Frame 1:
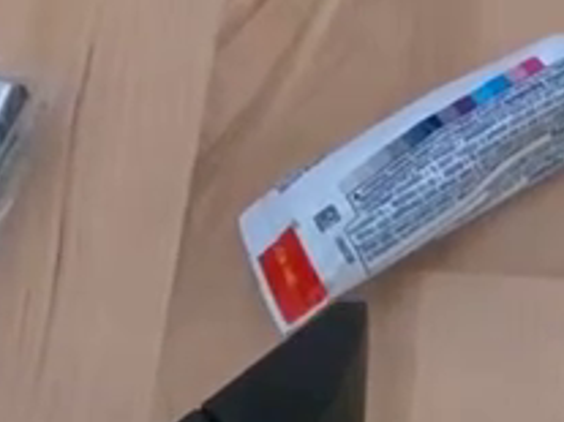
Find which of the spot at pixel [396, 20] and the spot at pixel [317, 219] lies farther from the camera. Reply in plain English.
In terms of distance to the camera, between the spot at pixel [396, 20] and the spot at pixel [317, 219] the larger belongs to the spot at pixel [396, 20].
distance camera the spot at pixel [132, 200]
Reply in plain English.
Looking through the camera, the spot at pixel [132, 200] is about 20.1cm away.
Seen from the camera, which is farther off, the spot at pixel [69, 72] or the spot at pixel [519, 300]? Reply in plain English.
In terms of distance to the camera, between the spot at pixel [69, 72] and the spot at pixel [519, 300] the larger belongs to the spot at pixel [69, 72].
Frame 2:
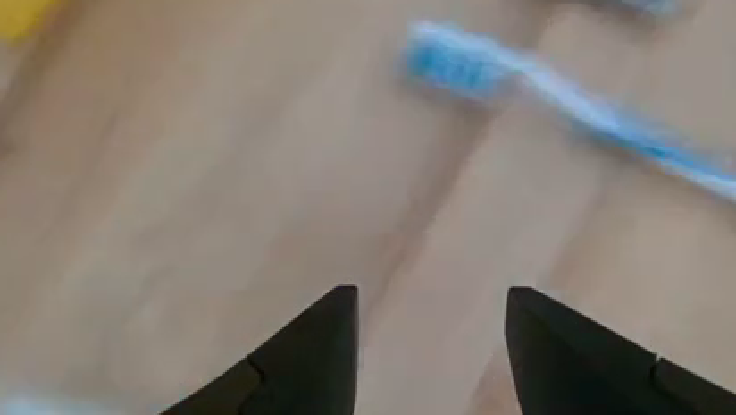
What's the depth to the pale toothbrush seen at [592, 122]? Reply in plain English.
In camera coordinates, the pale toothbrush seen at [592, 122] has a depth of 21.2cm.
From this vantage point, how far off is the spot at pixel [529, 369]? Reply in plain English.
Along the camera's viewing axis, the spot at pixel [529, 369] is 9.1cm out.
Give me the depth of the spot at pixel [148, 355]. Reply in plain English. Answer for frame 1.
Along the camera's viewing axis, the spot at pixel [148, 355] is 18.8cm out.
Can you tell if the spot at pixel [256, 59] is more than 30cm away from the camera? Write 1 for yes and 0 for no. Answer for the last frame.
0
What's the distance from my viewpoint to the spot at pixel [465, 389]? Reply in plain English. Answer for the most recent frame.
The estimated depth of the spot at pixel [465, 389] from the camera is 20.3cm.
